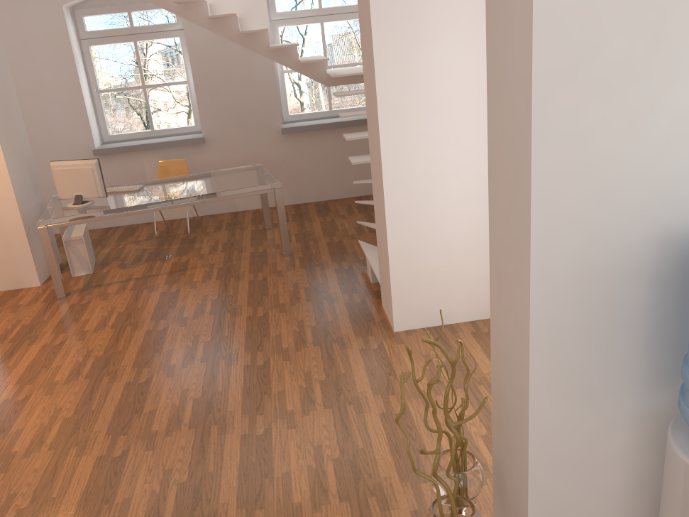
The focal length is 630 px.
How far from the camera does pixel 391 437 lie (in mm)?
3412

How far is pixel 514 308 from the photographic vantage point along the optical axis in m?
1.97

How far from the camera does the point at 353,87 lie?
9.87 meters

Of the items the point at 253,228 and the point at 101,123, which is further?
the point at 101,123

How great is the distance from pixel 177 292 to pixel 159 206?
837mm

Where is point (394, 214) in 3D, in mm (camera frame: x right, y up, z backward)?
(337, 301, -4273)

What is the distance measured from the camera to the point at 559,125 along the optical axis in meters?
1.67

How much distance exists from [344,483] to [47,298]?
398cm

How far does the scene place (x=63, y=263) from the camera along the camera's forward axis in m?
6.82

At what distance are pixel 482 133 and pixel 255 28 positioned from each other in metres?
4.28

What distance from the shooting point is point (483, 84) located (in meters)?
4.06

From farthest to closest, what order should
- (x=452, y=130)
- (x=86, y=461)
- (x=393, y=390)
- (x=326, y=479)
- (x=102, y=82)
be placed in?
(x=102, y=82), (x=452, y=130), (x=393, y=390), (x=86, y=461), (x=326, y=479)

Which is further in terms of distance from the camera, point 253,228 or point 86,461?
point 253,228

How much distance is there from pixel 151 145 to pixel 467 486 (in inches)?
254

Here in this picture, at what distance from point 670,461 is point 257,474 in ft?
6.72

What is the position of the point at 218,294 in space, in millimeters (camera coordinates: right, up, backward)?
(-1118, -317, -5568)

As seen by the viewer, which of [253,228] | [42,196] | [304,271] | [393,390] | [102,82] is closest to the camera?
[393,390]

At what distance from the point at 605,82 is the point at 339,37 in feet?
27.9

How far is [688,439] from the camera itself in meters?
1.81

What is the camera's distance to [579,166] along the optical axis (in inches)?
67.4

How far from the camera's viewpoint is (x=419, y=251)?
439 cm

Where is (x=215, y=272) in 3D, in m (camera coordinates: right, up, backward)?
(-1.25, -0.13, -6.10)

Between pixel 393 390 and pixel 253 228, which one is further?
pixel 253 228
